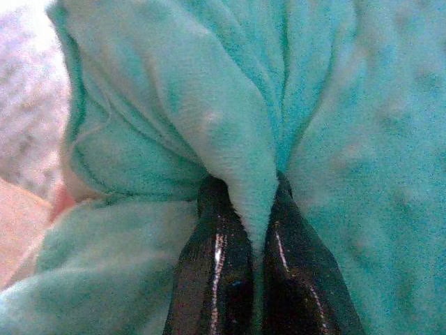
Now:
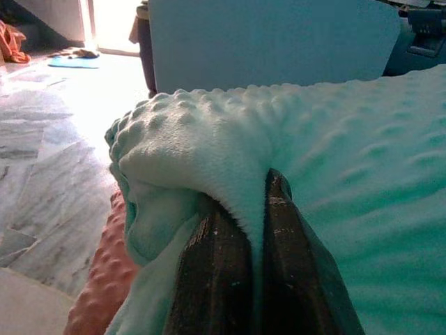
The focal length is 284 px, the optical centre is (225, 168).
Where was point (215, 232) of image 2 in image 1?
on the gripper
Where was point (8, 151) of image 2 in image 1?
out of view
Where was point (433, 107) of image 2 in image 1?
out of view
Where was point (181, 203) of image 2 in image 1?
moved
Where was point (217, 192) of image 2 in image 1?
moved
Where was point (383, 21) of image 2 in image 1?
out of view
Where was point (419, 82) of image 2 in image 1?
out of view
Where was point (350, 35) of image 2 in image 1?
out of view
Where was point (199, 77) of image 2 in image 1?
out of view
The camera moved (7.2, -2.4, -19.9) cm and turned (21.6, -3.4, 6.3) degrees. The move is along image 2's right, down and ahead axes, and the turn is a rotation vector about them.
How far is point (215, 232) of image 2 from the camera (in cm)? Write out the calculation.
Same point in image 1: it moves with the camera, so can't triangulate
Depth by eye ≈ 6.5 cm
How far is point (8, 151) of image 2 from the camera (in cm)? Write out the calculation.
Same point in image 1: out of view, so can't triangulate
Depth by eye ≈ 112.8 cm
